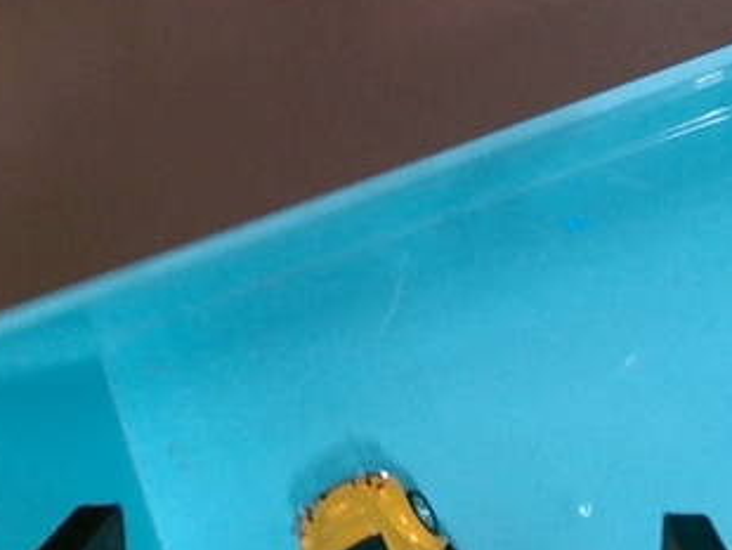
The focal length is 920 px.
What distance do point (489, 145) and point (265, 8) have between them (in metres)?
0.124

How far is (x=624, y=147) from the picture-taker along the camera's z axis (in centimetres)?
30.2

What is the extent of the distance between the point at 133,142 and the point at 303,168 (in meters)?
0.066

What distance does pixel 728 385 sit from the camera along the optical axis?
0.302 m

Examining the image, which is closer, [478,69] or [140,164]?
[478,69]

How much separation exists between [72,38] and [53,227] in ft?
0.234

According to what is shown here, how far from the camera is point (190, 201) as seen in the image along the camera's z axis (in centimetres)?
34.3

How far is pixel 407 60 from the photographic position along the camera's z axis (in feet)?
1.049

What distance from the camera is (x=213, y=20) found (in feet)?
1.100

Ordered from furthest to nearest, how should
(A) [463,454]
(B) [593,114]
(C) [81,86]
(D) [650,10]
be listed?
(C) [81,86] > (A) [463,454] > (D) [650,10] > (B) [593,114]

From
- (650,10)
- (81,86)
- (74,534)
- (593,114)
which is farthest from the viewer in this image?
(81,86)

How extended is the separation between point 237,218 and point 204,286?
0.030 m

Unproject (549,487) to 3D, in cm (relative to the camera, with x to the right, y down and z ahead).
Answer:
(6.4, 7.4, 32.1)

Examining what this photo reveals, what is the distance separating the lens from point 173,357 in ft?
1.144

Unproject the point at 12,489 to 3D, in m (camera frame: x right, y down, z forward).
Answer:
(-0.106, 0.064, 0.294)

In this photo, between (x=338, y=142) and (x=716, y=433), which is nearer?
(x=716, y=433)

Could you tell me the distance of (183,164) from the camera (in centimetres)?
34.3

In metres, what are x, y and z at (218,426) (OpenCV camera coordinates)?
(-0.053, 0.055, 0.347)

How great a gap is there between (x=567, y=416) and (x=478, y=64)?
0.415ft

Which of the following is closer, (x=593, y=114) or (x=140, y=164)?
(x=593, y=114)

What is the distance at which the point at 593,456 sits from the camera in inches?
12.43

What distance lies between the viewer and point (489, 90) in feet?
1.030

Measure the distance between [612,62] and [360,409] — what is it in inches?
5.96
